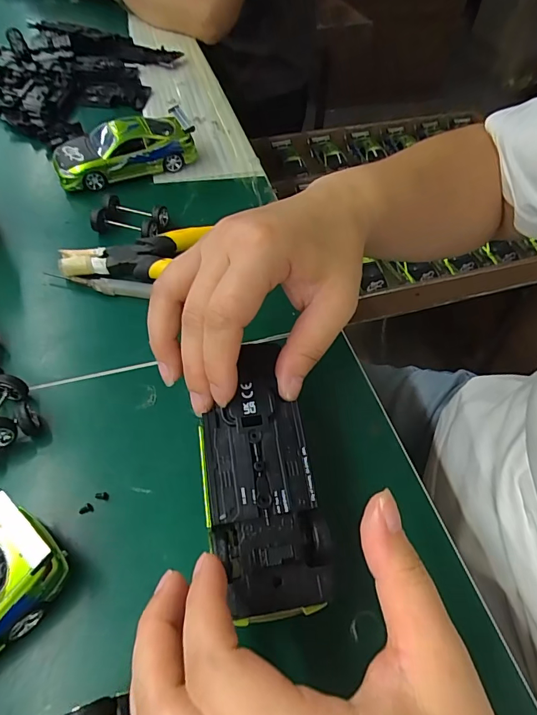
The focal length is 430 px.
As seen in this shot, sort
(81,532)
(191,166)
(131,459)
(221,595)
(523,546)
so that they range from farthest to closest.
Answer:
1. (191,166)
2. (523,546)
3. (131,459)
4. (81,532)
5. (221,595)

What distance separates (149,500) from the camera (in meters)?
0.240

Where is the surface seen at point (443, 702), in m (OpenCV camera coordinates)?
(0.053, 0.105, 0.131)

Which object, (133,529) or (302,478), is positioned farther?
(133,529)

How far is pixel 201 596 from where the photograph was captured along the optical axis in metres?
0.145

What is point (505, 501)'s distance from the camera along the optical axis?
29.7 centimetres

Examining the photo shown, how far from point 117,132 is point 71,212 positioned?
8.1cm

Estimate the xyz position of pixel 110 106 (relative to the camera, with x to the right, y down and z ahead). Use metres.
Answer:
(-0.176, -0.280, 0.480)

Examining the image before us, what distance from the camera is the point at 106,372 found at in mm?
288

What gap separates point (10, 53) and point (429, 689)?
0.716 meters

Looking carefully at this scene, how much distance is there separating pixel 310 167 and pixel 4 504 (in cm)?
77.6

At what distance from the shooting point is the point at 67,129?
1.436 ft

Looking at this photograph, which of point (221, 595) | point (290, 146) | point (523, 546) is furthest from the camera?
point (290, 146)

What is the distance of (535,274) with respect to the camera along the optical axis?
0.660 metres

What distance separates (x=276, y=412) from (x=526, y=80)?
2.674 m

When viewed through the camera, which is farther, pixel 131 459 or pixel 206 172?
pixel 206 172

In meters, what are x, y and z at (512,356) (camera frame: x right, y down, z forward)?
(0.522, -0.003, 0.923)

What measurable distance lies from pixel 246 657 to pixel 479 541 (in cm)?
23.1

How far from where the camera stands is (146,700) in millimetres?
132

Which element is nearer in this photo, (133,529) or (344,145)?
(133,529)

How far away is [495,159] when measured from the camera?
1.012ft

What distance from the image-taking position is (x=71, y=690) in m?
0.191
